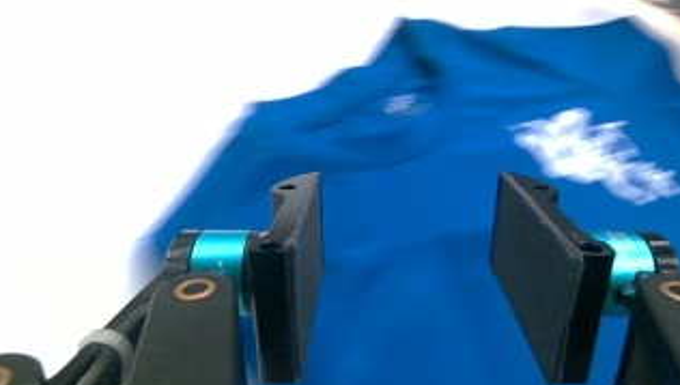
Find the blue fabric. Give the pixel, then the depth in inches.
(364, 132), 9 in
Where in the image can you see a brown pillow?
This image doesn't seem to have a brown pillow in it.
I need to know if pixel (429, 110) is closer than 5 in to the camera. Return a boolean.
False
